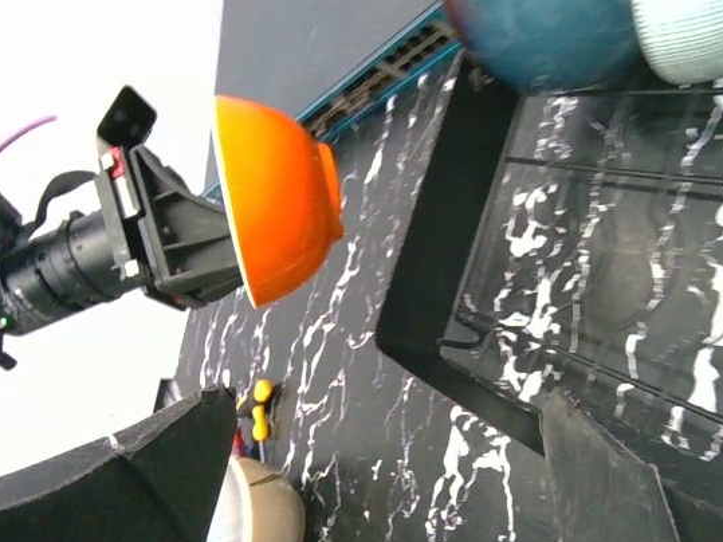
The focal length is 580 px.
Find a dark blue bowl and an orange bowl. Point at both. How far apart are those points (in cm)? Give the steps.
Dark blue bowl: pixel (550, 46), depth ≈ 23.7 cm
Orange bowl: pixel (274, 164), depth ≈ 28.6 cm
Offset in the image plane ≈ 13.0 cm
Depth offset = 28.6 − 23.7 = 4.9 cm
Straight-line distance = √(offset in the image plane² + depth offset²) = √(13.0² + 4.9²) = 13.9 cm
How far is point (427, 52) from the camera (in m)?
0.425
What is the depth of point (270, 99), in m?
0.574
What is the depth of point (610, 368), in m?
0.288
